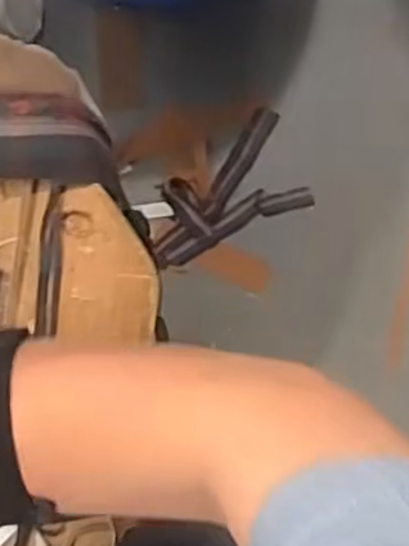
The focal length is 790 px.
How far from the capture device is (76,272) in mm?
460

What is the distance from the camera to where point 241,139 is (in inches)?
56.07

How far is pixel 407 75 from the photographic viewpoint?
1426 mm

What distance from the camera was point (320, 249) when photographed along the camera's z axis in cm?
146.2

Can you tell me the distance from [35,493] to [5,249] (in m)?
0.179

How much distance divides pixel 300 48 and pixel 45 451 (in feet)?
3.990

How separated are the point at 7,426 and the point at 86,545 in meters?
0.186

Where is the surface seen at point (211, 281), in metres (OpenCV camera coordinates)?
(0.011, 0.017, 1.442)

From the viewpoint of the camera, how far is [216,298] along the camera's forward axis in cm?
144.7

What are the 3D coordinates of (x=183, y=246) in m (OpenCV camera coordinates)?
(-0.040, -0.046, 1.444)

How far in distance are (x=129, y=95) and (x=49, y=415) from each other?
1189 millimetres

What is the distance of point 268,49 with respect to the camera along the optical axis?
140.3 cm

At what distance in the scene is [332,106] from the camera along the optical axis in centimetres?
143.2

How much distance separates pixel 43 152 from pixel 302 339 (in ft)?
3.524

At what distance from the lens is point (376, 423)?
30.8 cm

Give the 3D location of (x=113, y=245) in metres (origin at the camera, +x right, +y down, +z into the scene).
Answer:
(-0.053, -0.016, 0.463)

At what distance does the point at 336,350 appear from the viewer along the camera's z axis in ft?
4.822

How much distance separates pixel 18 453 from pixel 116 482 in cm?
4.1
